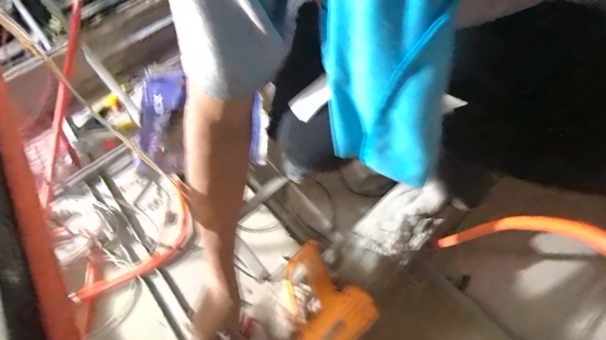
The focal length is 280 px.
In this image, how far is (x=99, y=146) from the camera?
1.167 metres

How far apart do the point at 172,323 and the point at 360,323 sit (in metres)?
0.600

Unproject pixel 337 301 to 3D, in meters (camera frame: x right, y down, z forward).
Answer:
(0.069, 0.260, 0.550)

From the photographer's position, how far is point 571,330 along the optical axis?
791mm

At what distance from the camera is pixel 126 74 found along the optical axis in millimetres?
1193

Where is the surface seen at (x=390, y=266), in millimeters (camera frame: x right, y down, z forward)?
(215, 236, 685)

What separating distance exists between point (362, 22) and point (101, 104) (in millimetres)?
1353

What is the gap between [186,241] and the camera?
35.75 inches

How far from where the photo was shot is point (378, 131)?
0.224 m

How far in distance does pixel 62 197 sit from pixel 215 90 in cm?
106.4

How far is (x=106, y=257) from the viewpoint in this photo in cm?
86.9

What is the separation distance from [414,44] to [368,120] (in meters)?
0.068

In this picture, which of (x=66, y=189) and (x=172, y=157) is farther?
(x=66, y=189)

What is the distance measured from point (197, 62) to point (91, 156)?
1171 millimetres

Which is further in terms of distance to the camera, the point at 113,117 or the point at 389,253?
the point at 113,117

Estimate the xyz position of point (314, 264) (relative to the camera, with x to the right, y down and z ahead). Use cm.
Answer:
(2.5, 20.5, 60.7)

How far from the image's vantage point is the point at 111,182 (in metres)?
1.041

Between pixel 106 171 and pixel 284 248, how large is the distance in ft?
2.411

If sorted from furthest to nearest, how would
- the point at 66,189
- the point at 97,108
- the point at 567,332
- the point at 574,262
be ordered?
1. the point at 97,108
2. the point at 66,189
3. the point at 574,262
4. the point at 567,332

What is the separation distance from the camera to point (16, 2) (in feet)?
5.054

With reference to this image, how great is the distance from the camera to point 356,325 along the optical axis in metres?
0.527

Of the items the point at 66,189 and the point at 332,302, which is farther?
the point at 66,189

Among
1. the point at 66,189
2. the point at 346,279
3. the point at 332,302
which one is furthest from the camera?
the point at 66,189
